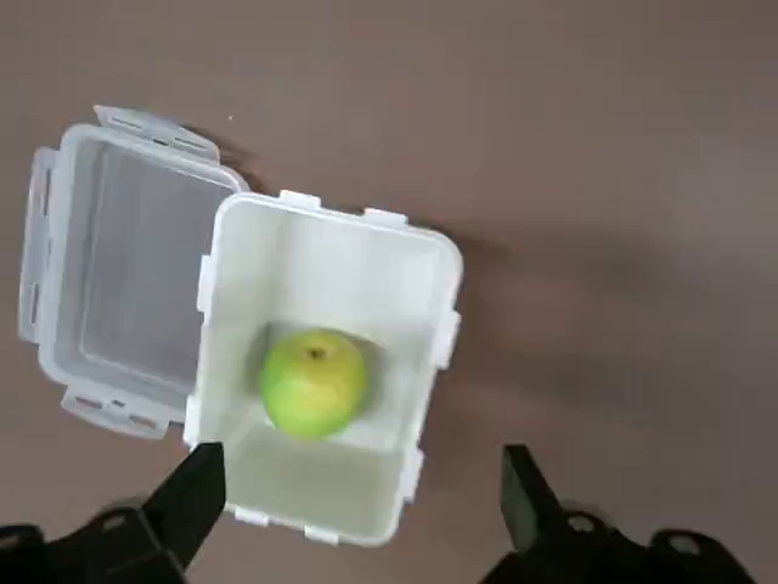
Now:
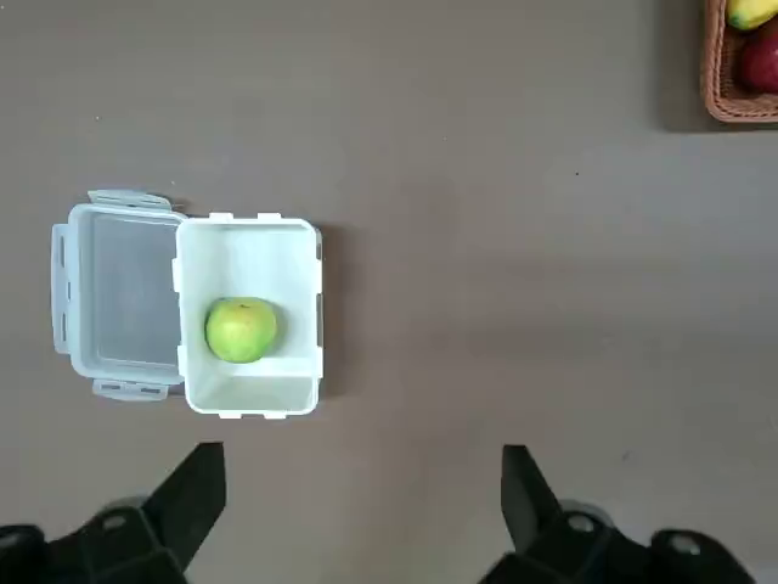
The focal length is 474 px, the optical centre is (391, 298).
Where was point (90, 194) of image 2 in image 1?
[99, 110]
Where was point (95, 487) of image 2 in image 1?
[53, 518]
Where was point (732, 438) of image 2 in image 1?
out of view
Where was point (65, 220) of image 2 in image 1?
[56, 144]
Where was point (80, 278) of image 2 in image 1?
[69, 237]
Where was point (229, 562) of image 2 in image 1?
out of view
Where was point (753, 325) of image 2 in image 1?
out of view
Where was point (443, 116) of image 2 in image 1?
[705, 93]
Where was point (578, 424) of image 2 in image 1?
out of view
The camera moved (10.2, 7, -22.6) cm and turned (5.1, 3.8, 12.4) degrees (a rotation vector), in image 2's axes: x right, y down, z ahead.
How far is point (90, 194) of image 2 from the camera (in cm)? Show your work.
Same point in image 1: (99, 110)
Lens distortion: small
Corrected for the turn = (99, 110) rotated by (-5.1, -3.8, -12.4) degrees = (32, 220)
Disparity in x = 32 − 90 = -58 px
Pixels from centre = 32 − 391 = -359 px
Depth = (focal length × move right − pixels from centre × move ahead) ÷ disparity = (474 × 10.2 − (-359) × (-22.6)) ÷ (-58) = (4834.8 − 8113.4) ÷ (-58) = -3278.6 ÷ (-58) = 56.5 cm
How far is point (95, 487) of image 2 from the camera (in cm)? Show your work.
Same point in image 1: (53, 518)
Lens distortion: small
Corrected for the turn = (53, 518) rotated by (-5.1, -3.8, -12.4) degrees = (50, 664)
Disparity in y = 664 − 487 = 177 px
Pixels from centre = 664 − 298 = 366 px
Depth = (focal length × move down − pixels from centre × move ahead) ÷ disparity = (474 × 7 − 366 × (-22.6)) ÷ 177 = (3318 − (-8271.6)) ÷ 177 = 11589.6 ÷ 177 = 65.5 cm
